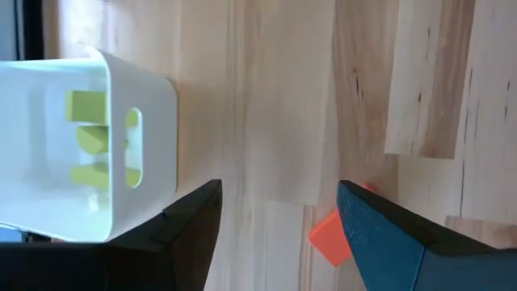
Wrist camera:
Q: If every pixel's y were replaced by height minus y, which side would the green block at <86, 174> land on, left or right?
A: left
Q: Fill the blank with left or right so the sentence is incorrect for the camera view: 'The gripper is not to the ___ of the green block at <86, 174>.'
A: right
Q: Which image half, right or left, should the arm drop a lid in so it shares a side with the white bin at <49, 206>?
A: left
